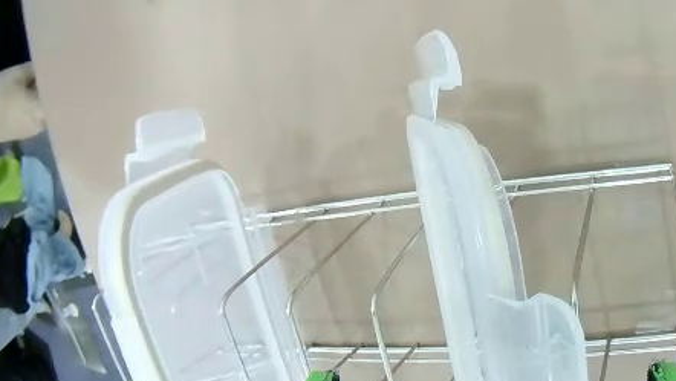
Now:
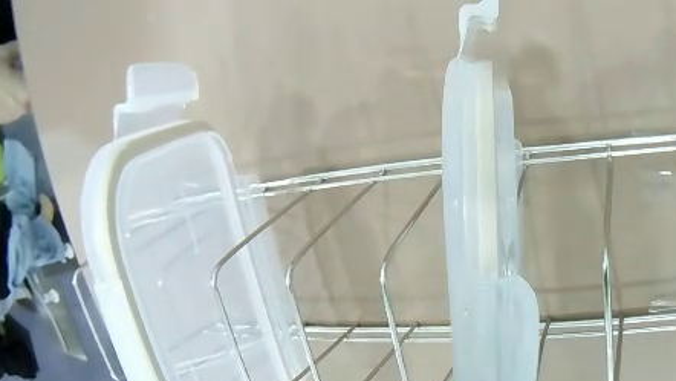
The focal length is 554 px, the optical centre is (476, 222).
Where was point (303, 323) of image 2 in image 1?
[308, 345]
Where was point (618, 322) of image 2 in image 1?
[605, 343]
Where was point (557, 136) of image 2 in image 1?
[544, 167]
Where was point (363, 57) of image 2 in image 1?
[359, 95]
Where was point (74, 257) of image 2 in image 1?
[92, 274]
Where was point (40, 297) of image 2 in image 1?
[59, 311]
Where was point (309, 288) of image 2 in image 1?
[316, 311]
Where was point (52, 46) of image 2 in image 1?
[67, 79]
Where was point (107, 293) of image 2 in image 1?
[124, 326]
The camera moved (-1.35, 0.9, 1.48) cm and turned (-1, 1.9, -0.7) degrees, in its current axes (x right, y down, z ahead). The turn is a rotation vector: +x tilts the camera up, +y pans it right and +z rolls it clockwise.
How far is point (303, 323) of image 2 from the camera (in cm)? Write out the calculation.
Match in image 1: (308, 345)
Lens distortion: too large to triangulate
Depth ≈ 32.5 cm
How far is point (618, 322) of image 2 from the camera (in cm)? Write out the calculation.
Match in image 1: (605, 343)
Lens distortion: small
Corrected for the turn = (605, 343) rotated by (1, -1.9, 0.7) degrees = (584, 334)
Parallax in x = 584 - 618 = -34 px
Pixels from centre = 584 - 476 = 108 px
Depth = (focal length · move right - pixels from centre · move ahead) / parallax = (554 · (-1.35) - 108 · 1.48) / (-34) = (-747.9 - 159.84) / (-34) = -907.74 / (-34) = 26.7 cm
